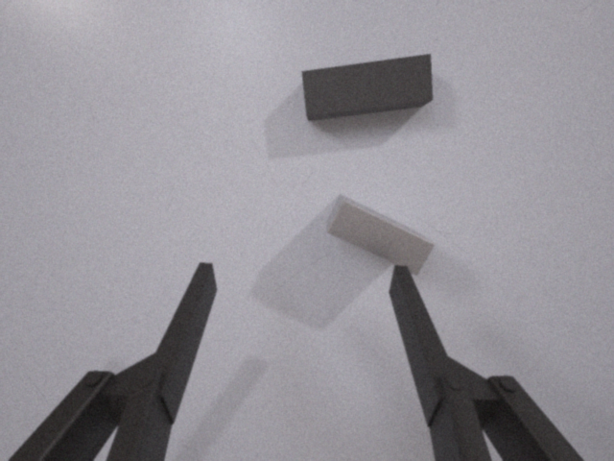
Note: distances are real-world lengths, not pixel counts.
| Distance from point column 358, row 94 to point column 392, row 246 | 8.0cm |
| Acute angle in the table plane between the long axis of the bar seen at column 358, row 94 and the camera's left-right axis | 6 degrees |
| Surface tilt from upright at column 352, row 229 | 90 degrees |
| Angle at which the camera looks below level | 79 degrees |
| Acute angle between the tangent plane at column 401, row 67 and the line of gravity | 90 degrees |
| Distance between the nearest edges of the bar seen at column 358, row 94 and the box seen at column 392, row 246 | 4.4cm |
